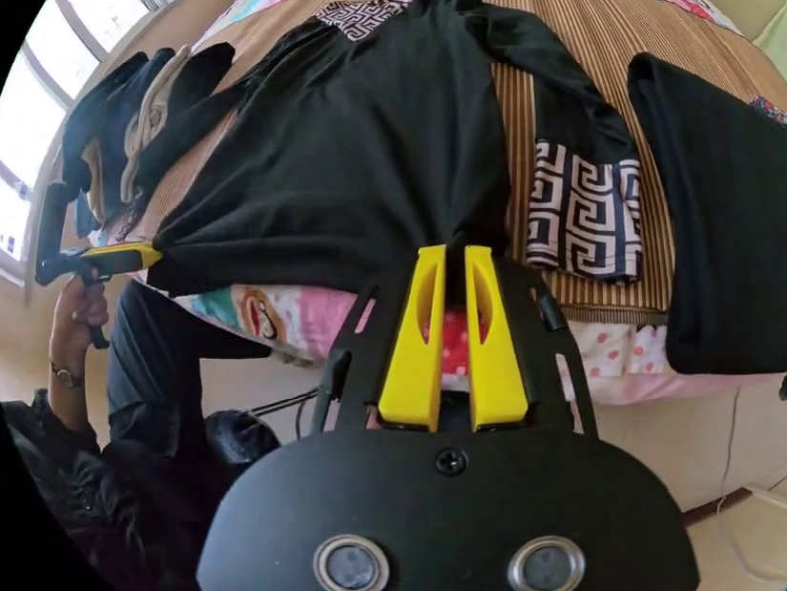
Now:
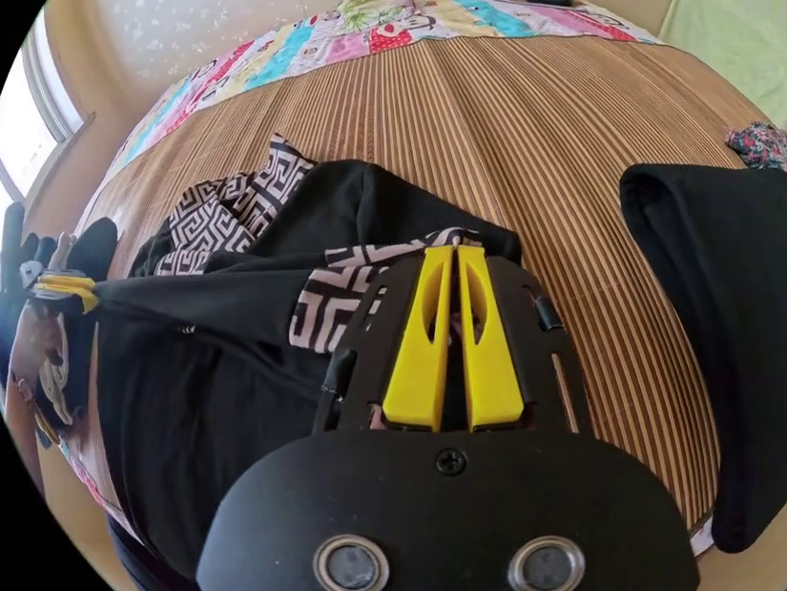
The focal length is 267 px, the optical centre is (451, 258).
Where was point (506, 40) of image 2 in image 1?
out of view
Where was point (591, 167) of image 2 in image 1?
[617, 65]
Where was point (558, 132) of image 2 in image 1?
[601, 42]
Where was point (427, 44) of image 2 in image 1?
out of view
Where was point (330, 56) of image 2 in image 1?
out of view
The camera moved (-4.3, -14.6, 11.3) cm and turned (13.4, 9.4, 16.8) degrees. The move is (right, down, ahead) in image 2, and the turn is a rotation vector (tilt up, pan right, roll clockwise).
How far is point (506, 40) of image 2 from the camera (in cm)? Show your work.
In image 1: out of view, so can't triangulate
Depth ≈ 43.4 cm
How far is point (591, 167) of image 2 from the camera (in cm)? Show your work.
In image 1: (617, 65)
Lens distortion: too large to triangulate
Depth ≈ 24.4 cm
